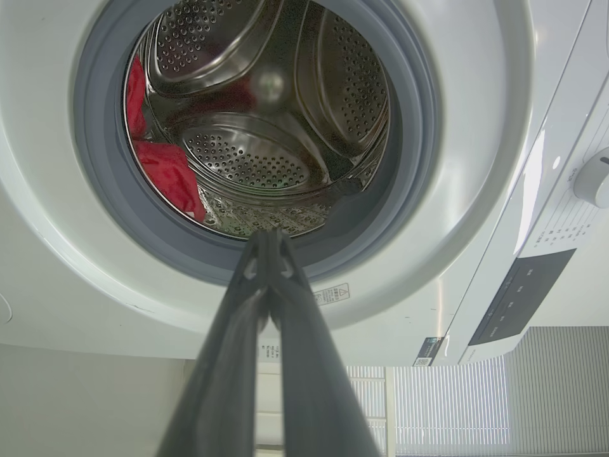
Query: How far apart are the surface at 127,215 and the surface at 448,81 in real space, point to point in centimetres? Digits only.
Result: 34.0
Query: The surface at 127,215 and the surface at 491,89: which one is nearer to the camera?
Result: surface at 491,89
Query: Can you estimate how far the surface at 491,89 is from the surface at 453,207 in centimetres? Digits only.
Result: 11.3
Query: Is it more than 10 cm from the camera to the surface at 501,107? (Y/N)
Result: Y
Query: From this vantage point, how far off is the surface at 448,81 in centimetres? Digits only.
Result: 27.0
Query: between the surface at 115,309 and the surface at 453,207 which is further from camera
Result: surface at 115,309
